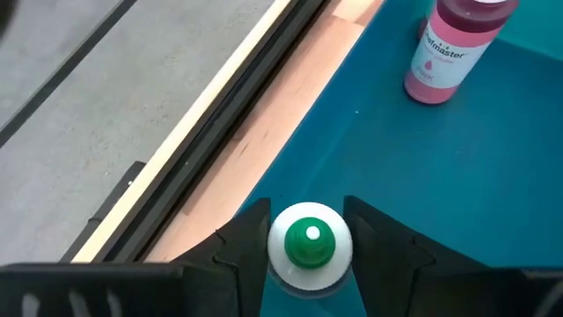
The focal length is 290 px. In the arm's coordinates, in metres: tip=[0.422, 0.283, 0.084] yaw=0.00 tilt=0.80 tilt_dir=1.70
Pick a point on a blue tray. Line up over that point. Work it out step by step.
Blue tray: pixel (454, 164)
Spot straight below the gripper: (309, 211)
Gap right in the image ≈ 0.092 m
Gap up in the image ≈ 0.048 m
Image right, in the arm's axes = (cos(yaw), sin(yaw)) = (cos(0.00), sin(0.00)) = (1.000, 0.000)
Image up, in the arm's axes = (-sin(yaw), cos(yaw)) = (0.000, 1.000)
Move = gap right · image right + gap up · image up = 0.092 · (1.000, 0.000) + 0.048 · (0.000, 1.000) = (0.092, 0.048) m
New position = tip + move = (0.422, 0.283) + (0.092, 0.048) = (0.514, 0.331) m
Distance to move = √(0.092² + 0.048²) = 0.104 m
Lined up to begin with (within 0.02 m)? 0.104 ≥ 0.02, so no
